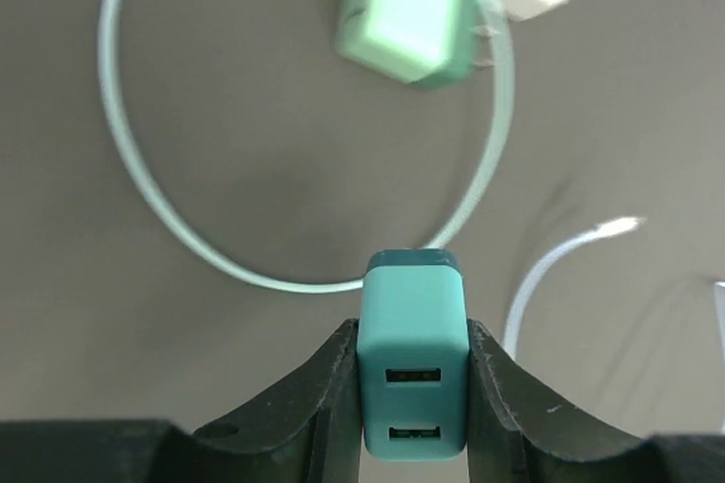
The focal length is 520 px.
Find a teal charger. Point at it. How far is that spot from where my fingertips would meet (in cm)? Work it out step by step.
Where the fingertips would meet: at (413, 333), depth ≈ 14.9 cm
Teal charger: at (410, 332), depth ≈ 11.6 cm
Forward = object depth - fingertip depth = 11.6 - 14.9 = -3.3 cm
Right of the fingertips ≈ -0.1 cm
Down from the fingertips ≈ -0.4 cm
Straight-line distance = √(forward² + right² + down²) = √((-3.3)² + (-0.1)² + (-0.4)²) = 3.3 cm
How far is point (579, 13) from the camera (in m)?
0.258
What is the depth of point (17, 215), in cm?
14.0
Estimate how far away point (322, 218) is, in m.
0.188
